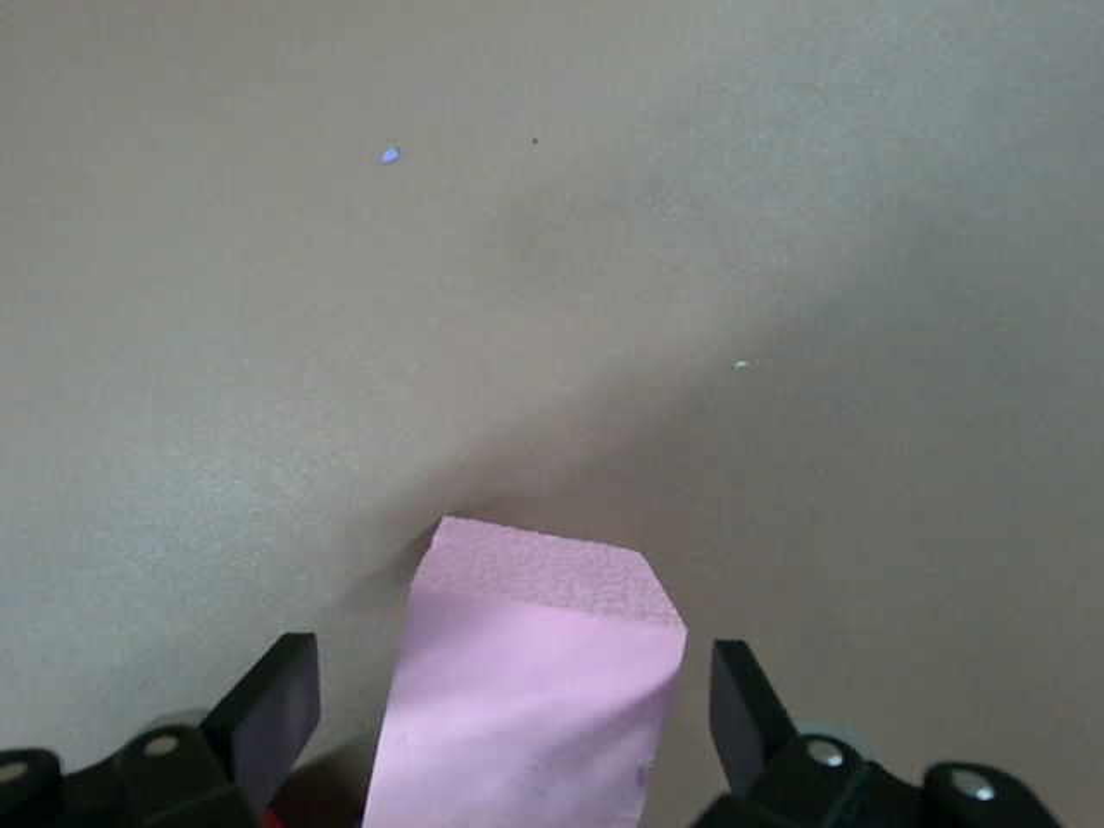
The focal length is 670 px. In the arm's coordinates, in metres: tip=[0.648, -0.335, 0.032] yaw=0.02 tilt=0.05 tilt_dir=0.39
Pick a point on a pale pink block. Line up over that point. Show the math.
Pale pink block: pixel (526, 682)
Spot straight below the gripper: (515, 674)
Error right in the image ≈ 0.003 m
Error up in the image ≈ 0.011 m
Image right, in the arm's axes = (cos(yaw), sin(yaw)) = (cos(0.02), sin(0.02)) = (1.000, 0.020)
Image up, in the arm's axes = (-sin(yaw), cos(yaw)) = (-0.020, 1.000)
Move = error right · image right + error up · image up = 0.003 · (1.000, 0.020) + 0.011 · (-0.020, 1.000) = (0.003, 0.011) m
Target = tip + move = (0.648, -0.335) + (0.003, 0.011) = (0.651, -0.324) m
Distance to move = √(0.003² + 0.011²) = 0.011 m
Already lined up (within 0.02 m)? 0.011 < 0.02, so yes
